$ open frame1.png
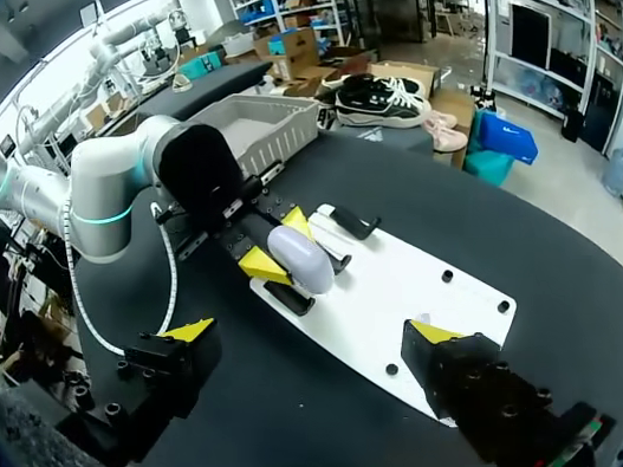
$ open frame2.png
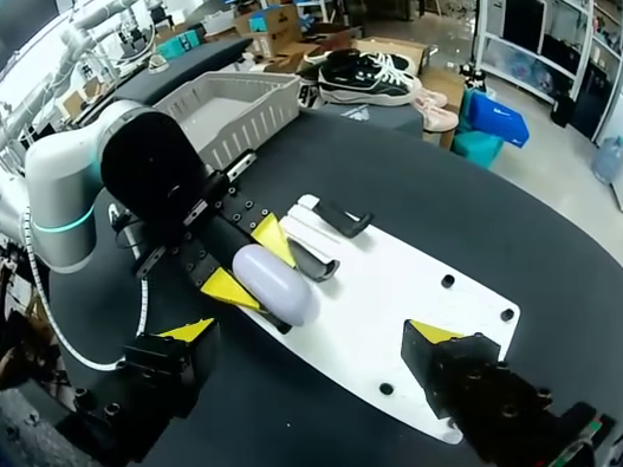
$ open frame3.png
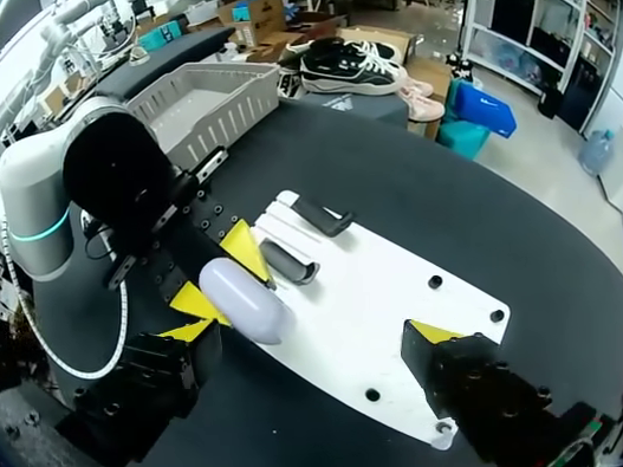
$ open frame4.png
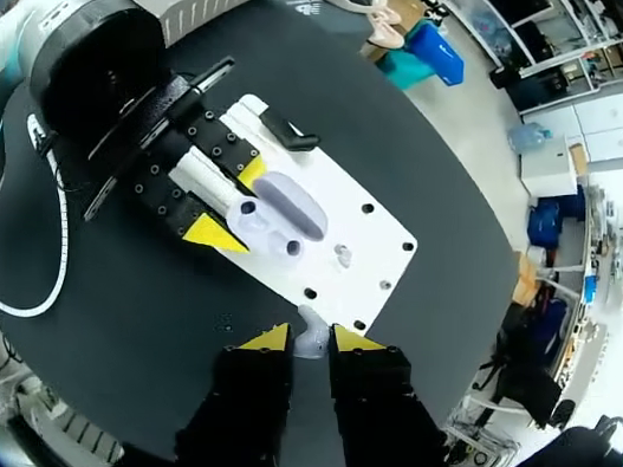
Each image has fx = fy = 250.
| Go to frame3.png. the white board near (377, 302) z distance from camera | 223 mm |
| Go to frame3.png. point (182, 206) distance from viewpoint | 147 mm |
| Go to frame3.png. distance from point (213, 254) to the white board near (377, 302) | 159 mm |
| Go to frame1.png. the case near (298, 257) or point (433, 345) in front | Point (433, 345) |
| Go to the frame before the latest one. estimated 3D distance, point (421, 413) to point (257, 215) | 279 mm |
